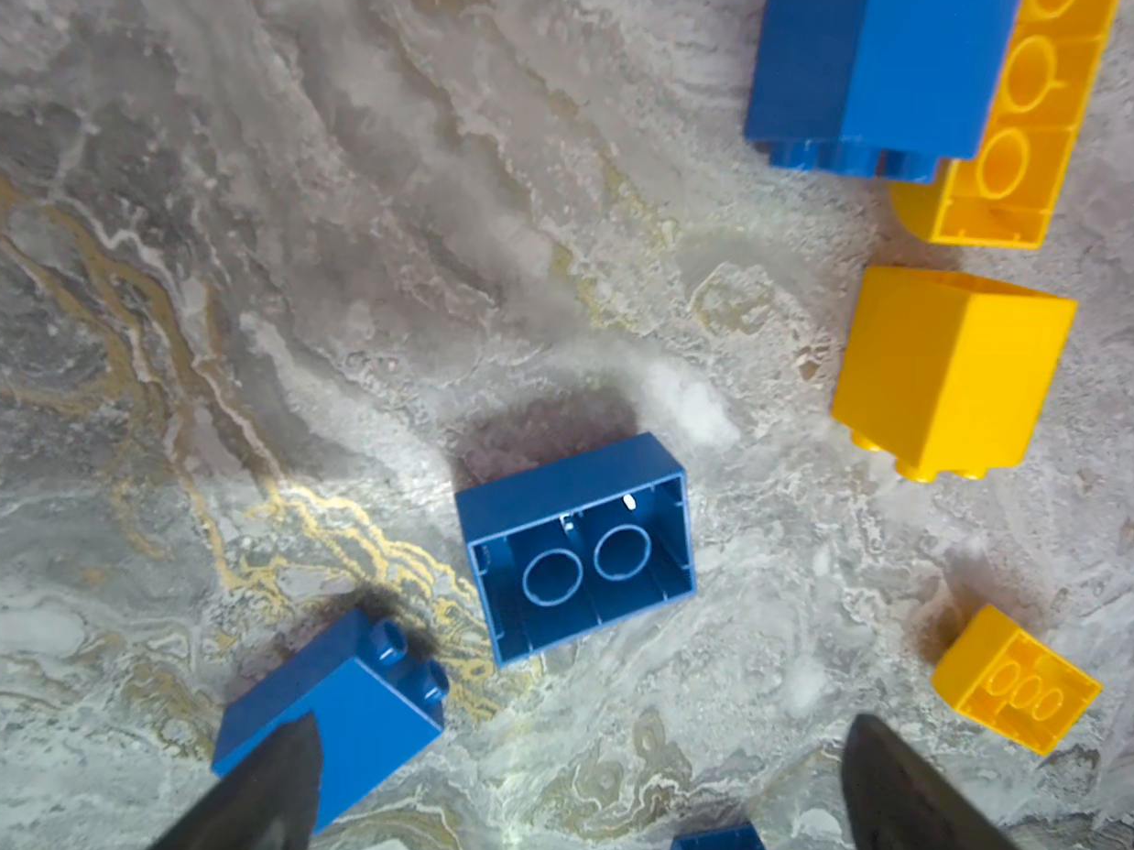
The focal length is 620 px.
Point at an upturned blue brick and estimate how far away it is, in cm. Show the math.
Pixel: (576, 546)
Endpoints: (477, 580), (688, 513)
Size in pixels = sqrt((688 - 477)^2 + (580 - 513)^2) = 221 px
True size ≈ 5.0 cm
Depth = focal length * true size / size in pixels = 620 * 5.0 / 221 = 14.0 cm
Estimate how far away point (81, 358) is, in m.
0.111
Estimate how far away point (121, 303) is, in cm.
11.0
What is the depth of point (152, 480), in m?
0.122
